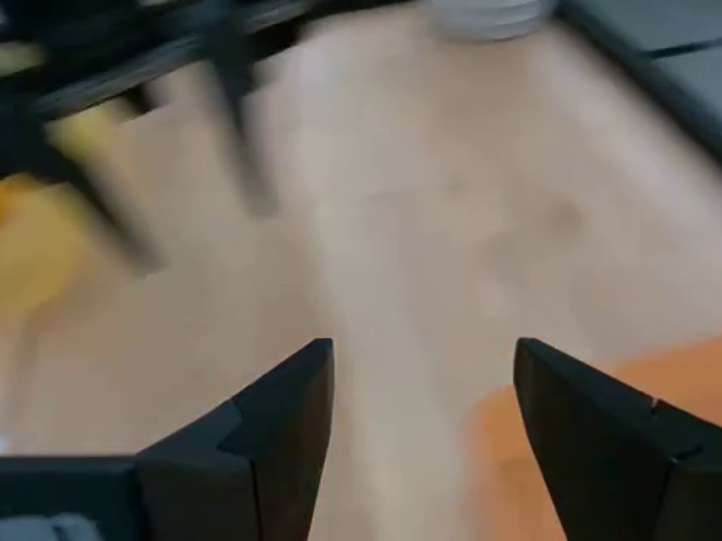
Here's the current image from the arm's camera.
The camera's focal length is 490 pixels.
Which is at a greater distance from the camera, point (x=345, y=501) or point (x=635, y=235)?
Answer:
Point (x=635, y=235)
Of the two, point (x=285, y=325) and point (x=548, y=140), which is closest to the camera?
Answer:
Point (x=285, y=325)
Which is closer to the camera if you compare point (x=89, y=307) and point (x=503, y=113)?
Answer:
Point (x=89, y=307)
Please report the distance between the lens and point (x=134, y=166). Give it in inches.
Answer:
16.5 inches
